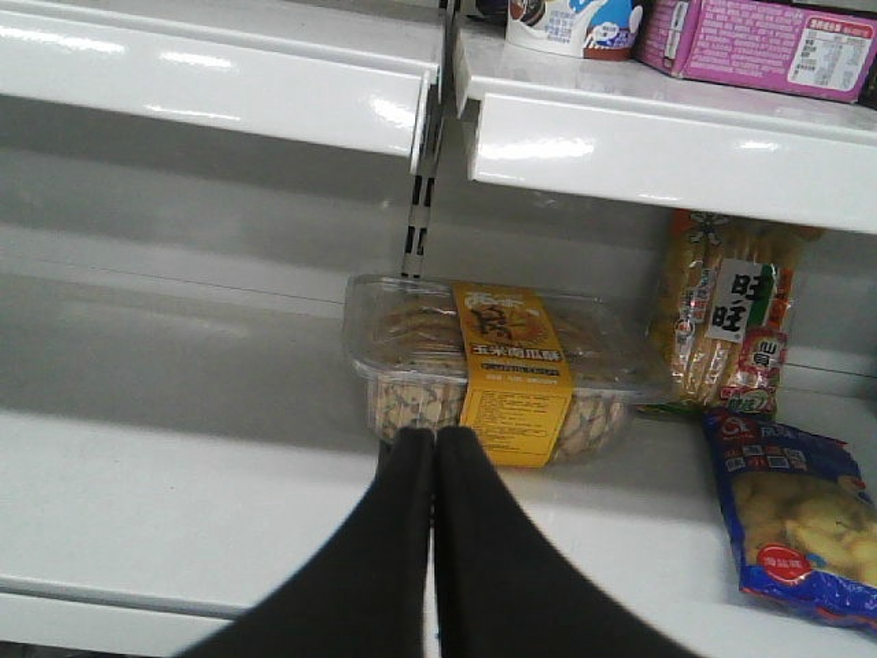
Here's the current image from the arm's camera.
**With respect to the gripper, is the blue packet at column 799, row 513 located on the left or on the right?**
Right.

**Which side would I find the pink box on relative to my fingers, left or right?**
Right.

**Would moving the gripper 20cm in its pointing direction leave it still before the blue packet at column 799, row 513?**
Yes.

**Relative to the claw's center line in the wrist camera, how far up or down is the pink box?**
Up: 7.1cm.

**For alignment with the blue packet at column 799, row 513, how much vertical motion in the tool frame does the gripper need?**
Down: 22.3cm.

